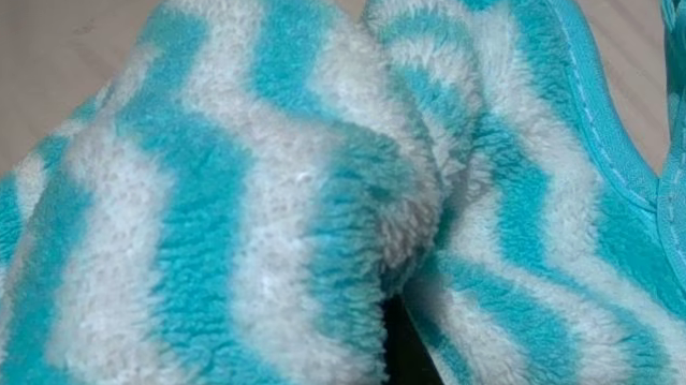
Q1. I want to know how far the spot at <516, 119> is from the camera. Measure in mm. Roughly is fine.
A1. 138

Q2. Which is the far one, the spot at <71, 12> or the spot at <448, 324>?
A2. spot at <71, 12>

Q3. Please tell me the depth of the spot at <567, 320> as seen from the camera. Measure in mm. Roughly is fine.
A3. 123

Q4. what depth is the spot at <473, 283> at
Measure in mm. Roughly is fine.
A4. 128

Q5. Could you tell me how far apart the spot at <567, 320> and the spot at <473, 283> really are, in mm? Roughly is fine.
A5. 16

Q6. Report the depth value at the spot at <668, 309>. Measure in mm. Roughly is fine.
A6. 129

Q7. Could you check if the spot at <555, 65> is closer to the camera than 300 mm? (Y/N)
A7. Y

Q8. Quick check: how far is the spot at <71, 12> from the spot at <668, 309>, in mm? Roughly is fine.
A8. 271

